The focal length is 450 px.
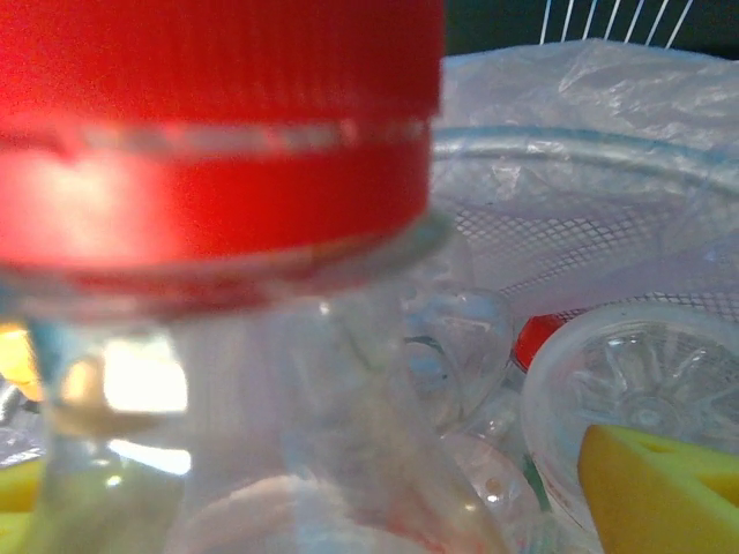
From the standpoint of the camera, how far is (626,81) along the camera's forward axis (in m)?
0.093

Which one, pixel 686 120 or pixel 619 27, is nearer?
pixel 686 120

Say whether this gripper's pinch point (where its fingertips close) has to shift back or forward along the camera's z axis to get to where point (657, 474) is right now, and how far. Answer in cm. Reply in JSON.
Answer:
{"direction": "back", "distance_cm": 2.3}

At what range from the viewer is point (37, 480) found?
0.071 meters

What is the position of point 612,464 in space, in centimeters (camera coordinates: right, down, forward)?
(4.4, 3.3, 8.2)

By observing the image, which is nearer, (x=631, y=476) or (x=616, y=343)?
(x=631, y=476)

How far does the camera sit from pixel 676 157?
3.56 inches

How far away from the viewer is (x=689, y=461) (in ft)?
0.238

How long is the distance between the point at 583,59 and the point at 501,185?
0.101ft

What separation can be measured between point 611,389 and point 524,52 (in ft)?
0.296

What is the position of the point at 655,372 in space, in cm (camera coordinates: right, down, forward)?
(7.6, 2.4, 12.0)

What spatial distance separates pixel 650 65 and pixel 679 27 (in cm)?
40.2

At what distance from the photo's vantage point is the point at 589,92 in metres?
0.095

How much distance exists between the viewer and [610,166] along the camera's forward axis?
0.311 feet

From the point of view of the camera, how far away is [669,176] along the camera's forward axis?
3.61 inches

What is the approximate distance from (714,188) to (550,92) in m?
0.038

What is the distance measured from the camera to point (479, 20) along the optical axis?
40.6 centimetres

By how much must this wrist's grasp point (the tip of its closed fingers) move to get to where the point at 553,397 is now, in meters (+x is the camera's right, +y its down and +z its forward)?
(0.052, -0.001, 0.038)

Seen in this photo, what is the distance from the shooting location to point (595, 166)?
9.6cm

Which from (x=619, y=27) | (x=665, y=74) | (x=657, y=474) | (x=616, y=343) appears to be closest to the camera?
(x=657, y=474)

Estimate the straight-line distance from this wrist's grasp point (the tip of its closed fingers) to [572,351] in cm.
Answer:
7.0

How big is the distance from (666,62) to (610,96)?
0.040ft

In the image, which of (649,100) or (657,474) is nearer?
(657,474)

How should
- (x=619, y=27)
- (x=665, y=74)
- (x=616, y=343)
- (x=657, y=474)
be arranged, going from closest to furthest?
(x=657, y=474) < (x=665, y=74) < (x=616, y=343) < (x=619, y=27)

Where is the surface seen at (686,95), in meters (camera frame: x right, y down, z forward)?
(0.063, -0.037, 0.089)
